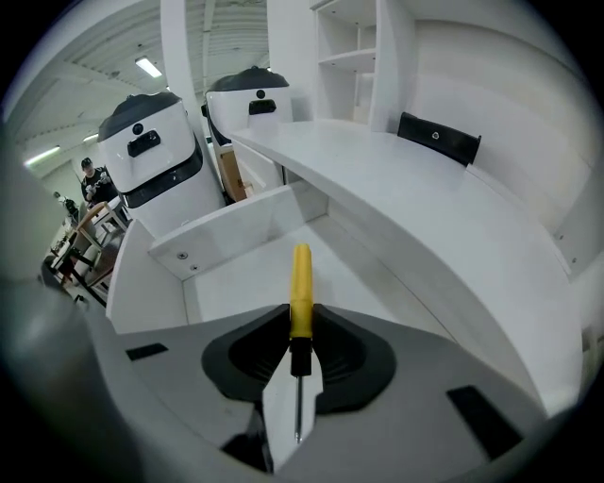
Find the distance between the pulled-out white drawer at column 222, row 231 and the camera. (in cm)
Answer: Approx. 17.3 centimeters.
Along the camera's viewing axis, how much farther is point column 370, row 141 than the screwdriver at column 300, row 281 (cm)?
Answer: Approx. 11.6 centimeters.
distance from camera to point column 309, row 177 (cm)?
Answer: Approx. 13.8 centimeters.
